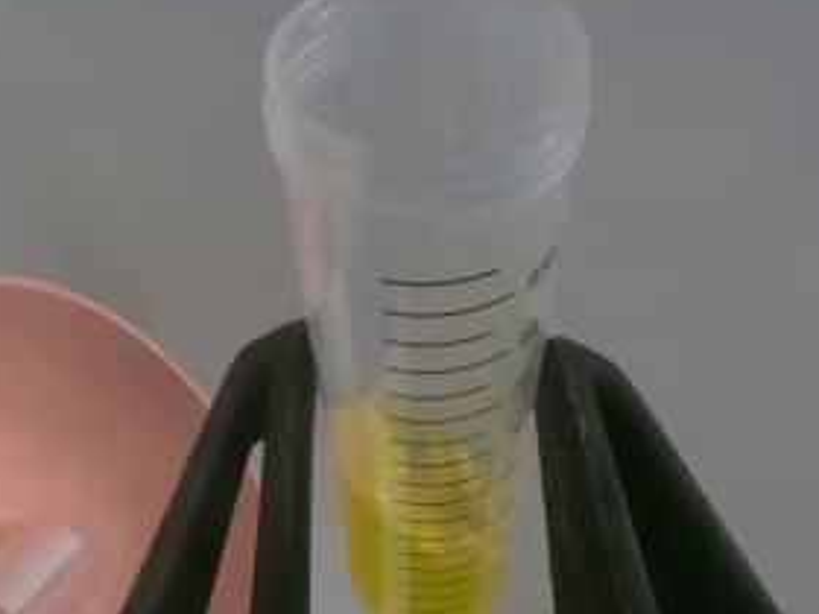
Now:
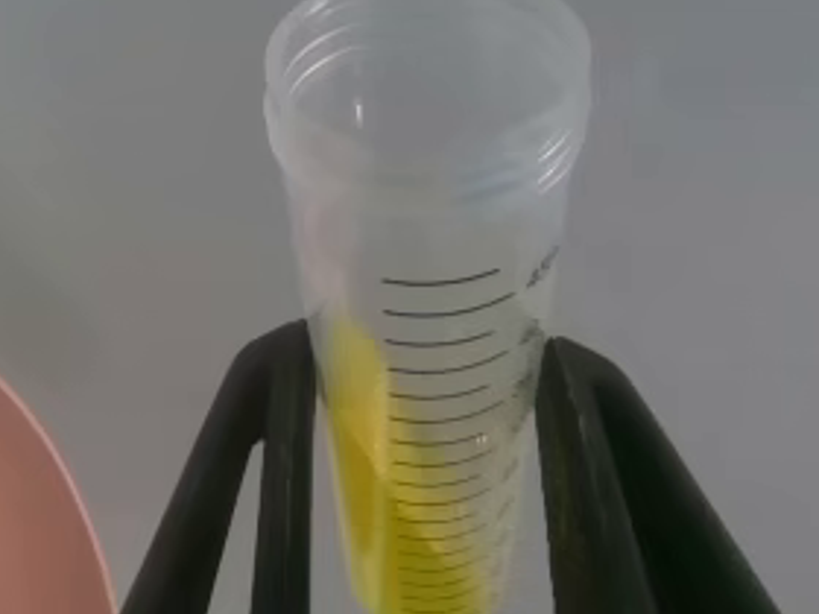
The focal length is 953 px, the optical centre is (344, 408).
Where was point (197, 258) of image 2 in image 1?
[269, 138]
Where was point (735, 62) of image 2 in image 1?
out of view
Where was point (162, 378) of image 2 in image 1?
[268, 268]
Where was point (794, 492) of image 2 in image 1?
out of view
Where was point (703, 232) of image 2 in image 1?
out of view
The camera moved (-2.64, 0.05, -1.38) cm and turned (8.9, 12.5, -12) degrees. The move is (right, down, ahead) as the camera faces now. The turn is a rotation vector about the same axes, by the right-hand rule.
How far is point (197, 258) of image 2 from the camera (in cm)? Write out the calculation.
Same point in image 1: (269, 138)
Lens distortion: small
Without the rotation = (269, 138) rotated by (-8.9, -12.5, 12) degrees = (104, 254)
Shift in x = 104 - 197 = -93 px
Pixels from centre = 104 - 344 = -240 px
Depth = (focal length · move right - pixels from centre · move ahead) / shift = (953 · (-2.64) - (-240) · (-1.38)) / (-93) = (-2515.92 - 331.2) / (-93) = -2847.12 / (-93) = 30.6 cm
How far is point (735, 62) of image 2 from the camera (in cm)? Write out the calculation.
Same point in image 1: out of view, so can't triangulate
Depth by eye ≈ 28.4 cm
